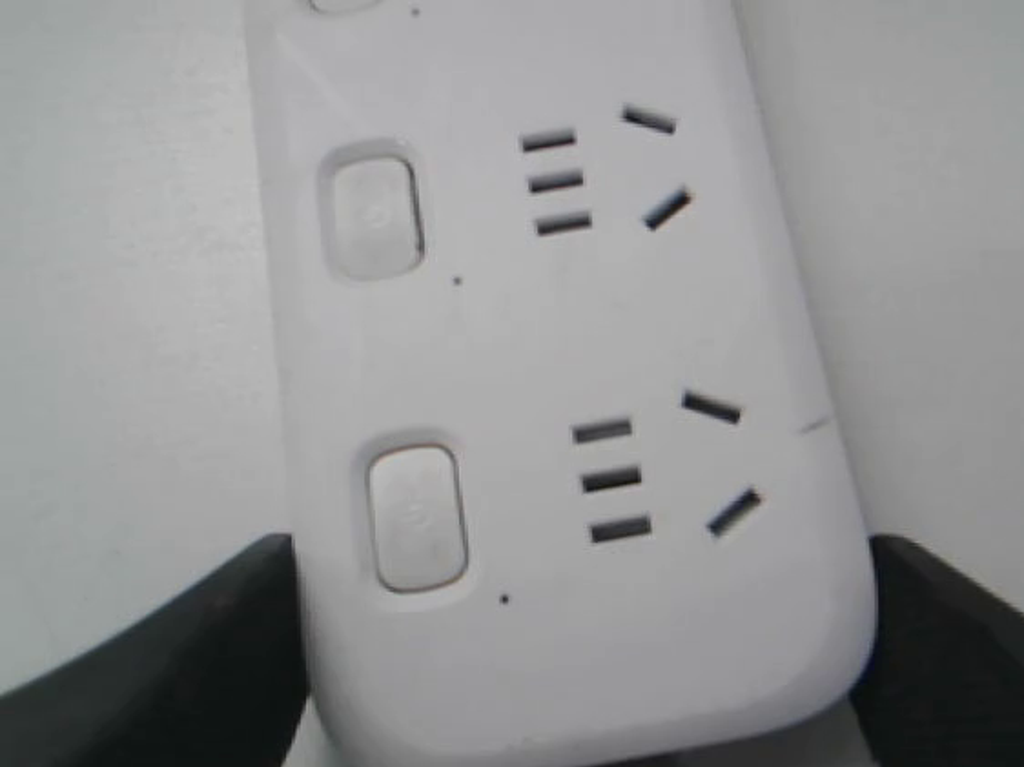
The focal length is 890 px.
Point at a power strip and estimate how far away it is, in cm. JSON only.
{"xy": [567, 365], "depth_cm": 12.6}
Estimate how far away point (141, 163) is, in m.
0.161
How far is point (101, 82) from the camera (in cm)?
16.6
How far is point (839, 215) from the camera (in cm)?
15.8
